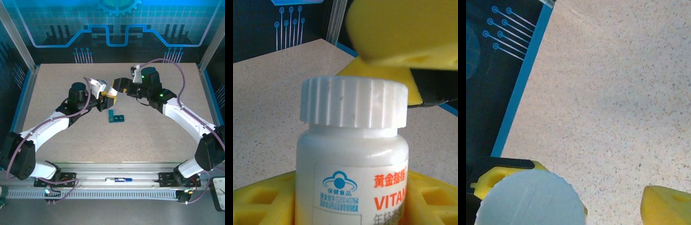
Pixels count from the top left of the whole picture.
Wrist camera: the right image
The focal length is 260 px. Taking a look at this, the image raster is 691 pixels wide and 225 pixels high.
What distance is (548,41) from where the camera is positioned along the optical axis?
2.199 ft

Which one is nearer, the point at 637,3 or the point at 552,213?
the point at 552,213

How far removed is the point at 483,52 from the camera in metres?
0.672

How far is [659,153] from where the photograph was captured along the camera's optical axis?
0.371m

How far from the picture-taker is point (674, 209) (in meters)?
0.076

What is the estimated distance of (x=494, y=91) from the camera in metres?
0.707

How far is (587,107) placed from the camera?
0.497 metres

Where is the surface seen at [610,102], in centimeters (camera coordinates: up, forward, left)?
(1.8, 46.0, -5.4)

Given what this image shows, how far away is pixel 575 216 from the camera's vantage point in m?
0.093

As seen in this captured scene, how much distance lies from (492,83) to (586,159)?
0.385 meters

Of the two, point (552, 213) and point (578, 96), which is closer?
point (552, 213)

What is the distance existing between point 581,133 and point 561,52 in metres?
0.230

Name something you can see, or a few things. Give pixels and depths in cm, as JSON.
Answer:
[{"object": "cap", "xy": [530, 216], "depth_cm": 9.2}]

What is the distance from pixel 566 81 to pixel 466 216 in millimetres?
433

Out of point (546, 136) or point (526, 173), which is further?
point (546, 136)

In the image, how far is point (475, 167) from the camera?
156 mm

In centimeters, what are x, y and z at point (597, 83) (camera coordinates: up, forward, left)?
(5.5, 49.7, -3.4)

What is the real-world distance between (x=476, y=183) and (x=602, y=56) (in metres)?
0.405
